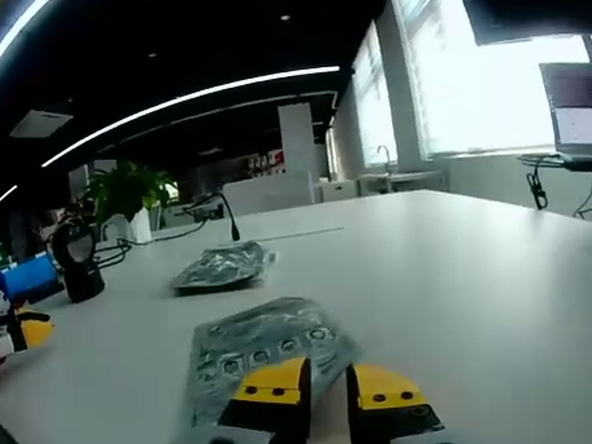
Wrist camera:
Input: Tell me by how much point (439,103) is farther from the camera than the silvery blister sheet at (257,343). Measure in cm. Digits only.
Output: 144.9
Input: What's the distance between the silvery blister sheet at (257,343) and the white table at (492,300) (cm)? Digits only.
Output: 19.8
Input: What is the true 3D distance from point (305,106) to point (195,376) (cm)? Digits only.
Output: 552.0
Input: What's the distance between point (373,181) and point (280,124) (cm)? Digits only.
Output: 334.8
Input: Can you tell how far point (195,376) is from the camera (cm)? Digits only.
Output: 16.5
Input: Distance of the white table at (492,300) from the lens (cm)? Digits only.
Output: 18.4
